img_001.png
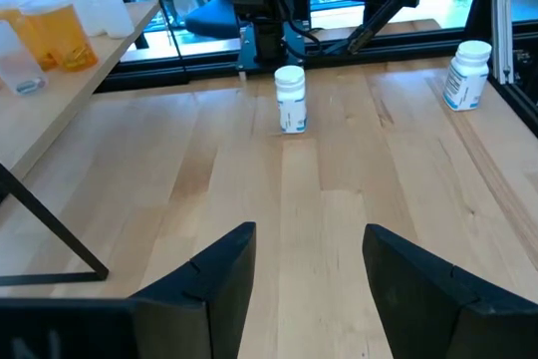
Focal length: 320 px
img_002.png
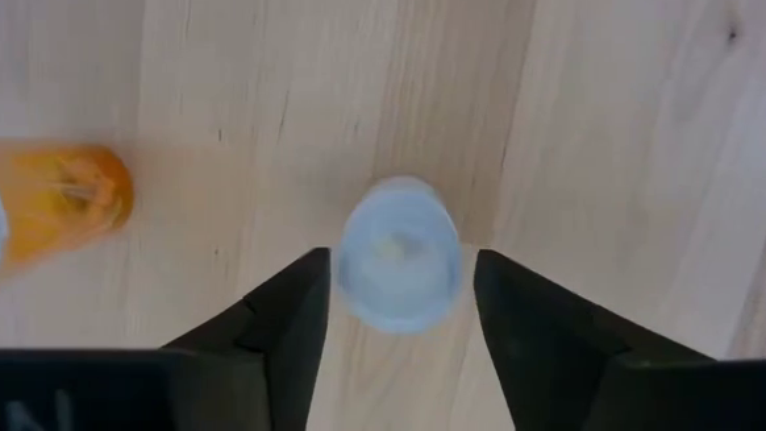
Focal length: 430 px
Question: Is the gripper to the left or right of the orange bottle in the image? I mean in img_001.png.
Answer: Right

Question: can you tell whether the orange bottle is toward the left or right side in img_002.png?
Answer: Left

